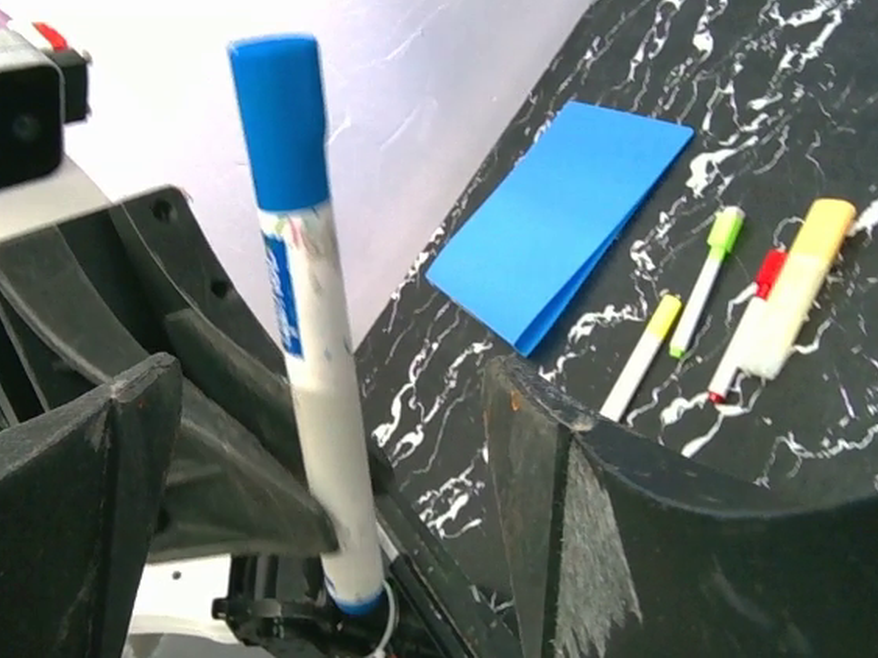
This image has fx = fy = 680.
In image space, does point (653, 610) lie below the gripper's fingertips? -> yes
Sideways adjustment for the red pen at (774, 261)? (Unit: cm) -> right by 26.9 cm
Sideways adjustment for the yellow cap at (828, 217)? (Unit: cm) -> right by 29.2 cm
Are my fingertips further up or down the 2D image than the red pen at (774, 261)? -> down
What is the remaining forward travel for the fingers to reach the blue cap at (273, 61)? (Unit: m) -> about 0.021 m
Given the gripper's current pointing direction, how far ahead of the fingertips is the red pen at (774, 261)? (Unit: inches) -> about 7.9 in
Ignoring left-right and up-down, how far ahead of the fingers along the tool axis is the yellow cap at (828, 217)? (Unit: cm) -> about 20.8 cm
